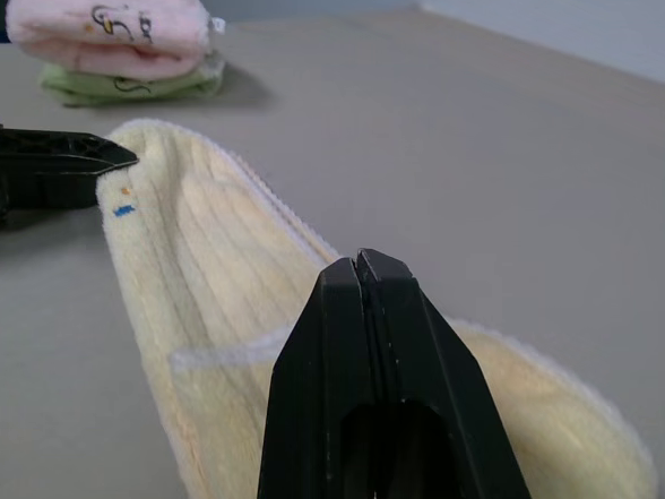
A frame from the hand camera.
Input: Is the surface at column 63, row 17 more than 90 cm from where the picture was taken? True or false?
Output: false
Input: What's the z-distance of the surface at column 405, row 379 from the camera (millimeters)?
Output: 61 mm
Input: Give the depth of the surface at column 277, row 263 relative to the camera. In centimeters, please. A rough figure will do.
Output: 22 cm
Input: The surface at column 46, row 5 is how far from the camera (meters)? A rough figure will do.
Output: 0.36 m
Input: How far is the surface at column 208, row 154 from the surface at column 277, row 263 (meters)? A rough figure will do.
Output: 0.12 m
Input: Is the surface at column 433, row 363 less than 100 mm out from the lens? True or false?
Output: true
